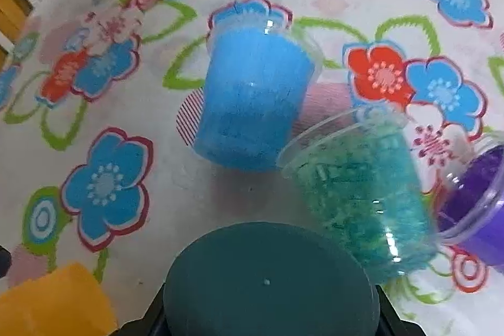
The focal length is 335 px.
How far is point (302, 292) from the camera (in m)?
0.085
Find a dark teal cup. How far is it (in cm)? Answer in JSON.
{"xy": [269, 317], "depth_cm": 8.1}
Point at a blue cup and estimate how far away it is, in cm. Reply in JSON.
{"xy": [252, 94], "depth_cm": 17.5}
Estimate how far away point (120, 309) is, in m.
0.202
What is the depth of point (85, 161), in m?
0.238
